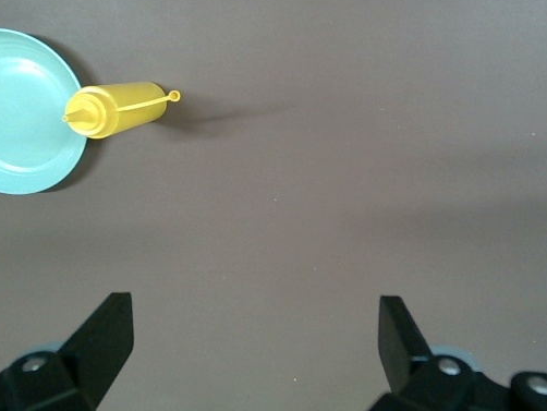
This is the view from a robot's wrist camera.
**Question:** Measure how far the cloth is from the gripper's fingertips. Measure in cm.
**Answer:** I can't spot any cloth.

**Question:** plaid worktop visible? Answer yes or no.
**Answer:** no

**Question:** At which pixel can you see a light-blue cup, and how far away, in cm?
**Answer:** The camera can't see the light-blue cup from here.

